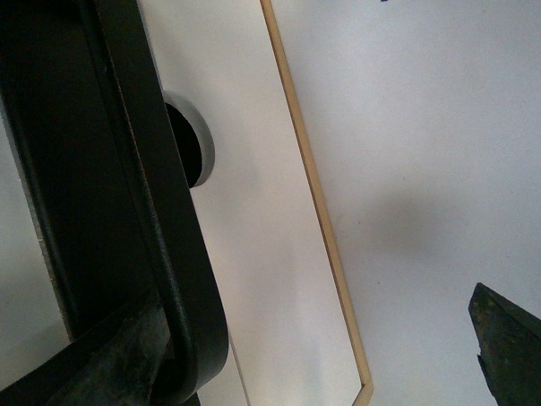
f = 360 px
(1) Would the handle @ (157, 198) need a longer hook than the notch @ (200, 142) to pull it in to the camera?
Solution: no
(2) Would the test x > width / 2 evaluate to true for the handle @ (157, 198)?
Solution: no
